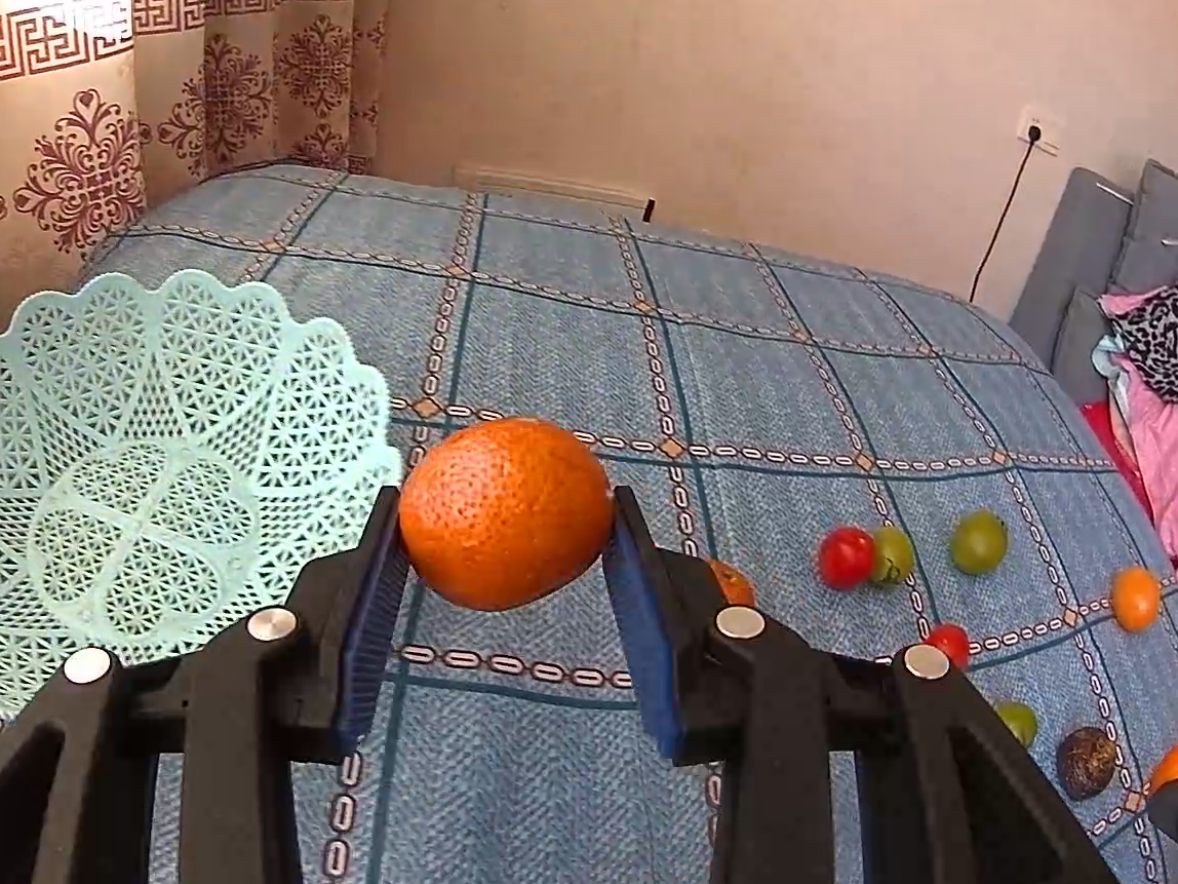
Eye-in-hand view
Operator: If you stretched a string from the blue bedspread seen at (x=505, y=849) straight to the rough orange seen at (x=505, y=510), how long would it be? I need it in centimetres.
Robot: A straight line from the blue bedspread seen at (x=505, y=849) to the rough orange seen at (x=505, y=510) would be 14.5 centimetres long.
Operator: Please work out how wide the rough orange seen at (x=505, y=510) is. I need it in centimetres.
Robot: The rough orange seen at (x=505, y=510) measures 3.6 centimetres across.
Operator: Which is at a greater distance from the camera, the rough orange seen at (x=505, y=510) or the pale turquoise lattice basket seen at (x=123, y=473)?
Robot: Given the rough orange seen at (x=505, y=510) and the pale turquoise lattice basket seen at (x=123, y=473), the farther one from the lens is the pale turquoise lattice basket.
